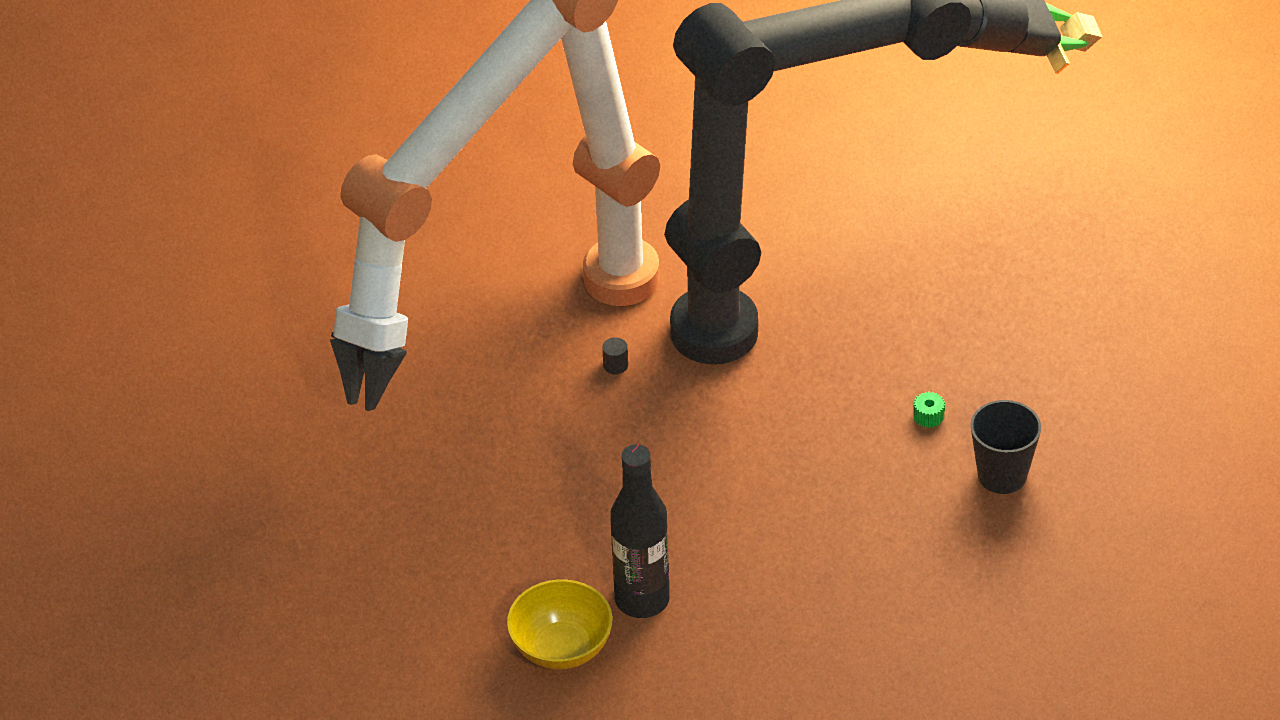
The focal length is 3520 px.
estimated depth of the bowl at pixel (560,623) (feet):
12.4
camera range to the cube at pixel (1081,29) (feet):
13.3
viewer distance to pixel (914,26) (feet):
12.6
